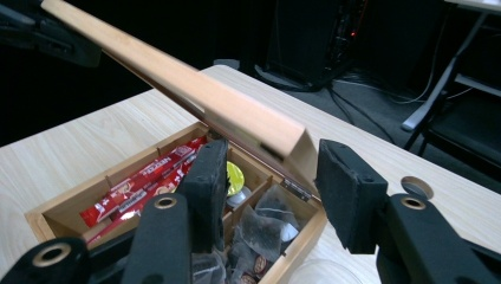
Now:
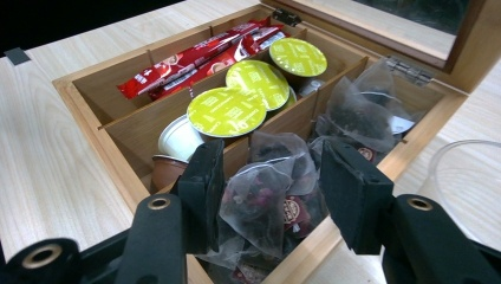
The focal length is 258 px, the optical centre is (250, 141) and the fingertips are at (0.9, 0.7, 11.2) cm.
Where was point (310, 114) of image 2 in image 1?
[230, 224]
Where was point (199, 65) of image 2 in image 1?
[147, 188]
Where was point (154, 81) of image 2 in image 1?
[110, 209]
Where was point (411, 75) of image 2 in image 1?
[300, 191]
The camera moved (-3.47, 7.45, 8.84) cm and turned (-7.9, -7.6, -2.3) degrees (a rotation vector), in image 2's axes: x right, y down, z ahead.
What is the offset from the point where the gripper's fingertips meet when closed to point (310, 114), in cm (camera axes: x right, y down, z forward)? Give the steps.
In image 1: (230, 224)
Lens distortion: small
With the camera's turn undone = (230, 224) rotated by (7.9, 7.6, 2.3) degrees = (262, 186)
Parallax in y = 186 - 114 = 72 px
Pixels from centre = 186 - 141 = 45 px
Depth = (focal length * move down - pixels from centre * move ahead) / parallax = (258 * 7.45 - 45 * 8.84) / 72 = (1922.1 - 397.8) / 72 = 1524.3 / 72 = 21.2 cm
Right of the camera = (x - centre x) * depth / focal length = (310 - 250) * 21.2 / 258 = 4.9 cm
Down from the camera = (y - centre y) * depth / focal length = (114 - 141) * 21.2 / 258 = -2.2 cm
From the fingertips = (right, down, depth) - fingertips = (4.9, -2.2, 21.2) - (0.9, 0.7, 11.2) = (4.0, -2.9, 10.0) cm
If I closed now, would that point be between the fingertips? no
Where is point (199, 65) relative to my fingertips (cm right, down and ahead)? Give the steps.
In image 1: (147, 188)
Lens distortion: small
With the camera's turn undone = (147, 188) rotated by (7.9, 7.6, 2.3) degrees = (185, 147)
Parallax in y = 147 - 65 = 82 px
Pixels from centre = 147 - 141 = 6 px
Depth = (focal length * move down - pixels from centre * move ahead) / parallax = (258 * 7.45 - 6 * 8.84) / 82 = (1922.1 - 53.04) / 82 = 1869.06 / 82 = 22.8 cm
Right of the camera = (x - centre x) * depth / focal length = (199 - 250) * 22.8 / 258 = -4.5 cm
Down from the camera = (y - centre y) * depth / focal length = (65 - 141) * 22.8 / 258 = -6.7 cm
From the fingertips = (right, down, depth) - fingertips = (-4.5, -6.7, 22.8) - (0.9, 0.7, 11.2) = (-5.4, -7.4, 11.6) cm
If I closed now, would that point be between the fingertips? no
